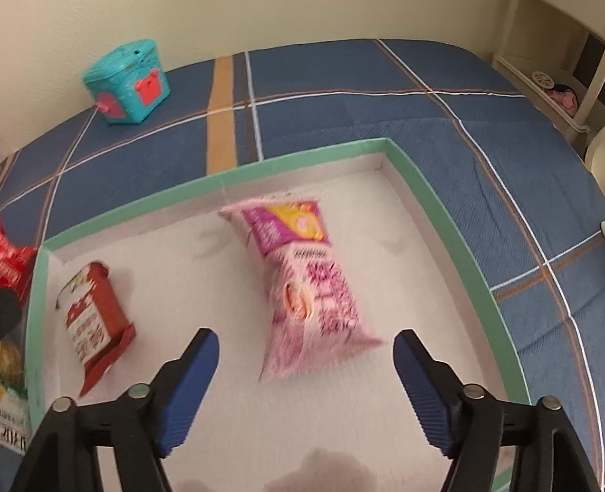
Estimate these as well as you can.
Query: what depth is the spot at pixel (x=287, y=465) at
Report lengths in millimeters. Just the number.
Result: 124
Query: Find a pink snack bag. Give the pixel, then the depth in millimeters. (Use "skip" if it's out of view.)
Result: (x=308, y=290), 131 millimetres
Query: Which is nearer in depth, the spot at pixel (x=244, y=31) or the red-and-white packet at (x=95, y=323)? (Use "skip" if it's out of view.)
Result: red-and-white packet at (x=95, y=323)
Query: Estimate the distance between the camera and the spot at pixel (x=198, y=250). Report lengths in millimeters. Just the number.
Result: 191
Query: is the spot at pixel (x=126, y=65) behind the green-rimmed tray at (x=455, y=246) depth-wise
Write 1 for yes and 0 for no. (Use "skip" if it's out of view.)
Result: 1
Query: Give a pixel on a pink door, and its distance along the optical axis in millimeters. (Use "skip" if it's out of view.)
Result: skip
